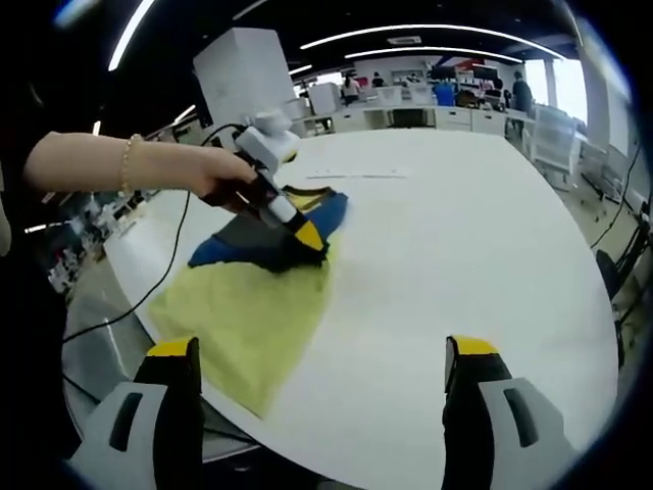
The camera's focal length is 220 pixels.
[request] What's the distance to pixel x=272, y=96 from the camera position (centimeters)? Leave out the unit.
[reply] 260.3
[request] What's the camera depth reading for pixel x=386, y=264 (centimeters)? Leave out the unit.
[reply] 29.4
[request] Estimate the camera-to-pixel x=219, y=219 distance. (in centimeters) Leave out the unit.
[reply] 56.7
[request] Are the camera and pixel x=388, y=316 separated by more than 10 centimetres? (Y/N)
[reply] Y
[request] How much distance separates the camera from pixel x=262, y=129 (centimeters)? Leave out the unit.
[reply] 23.3
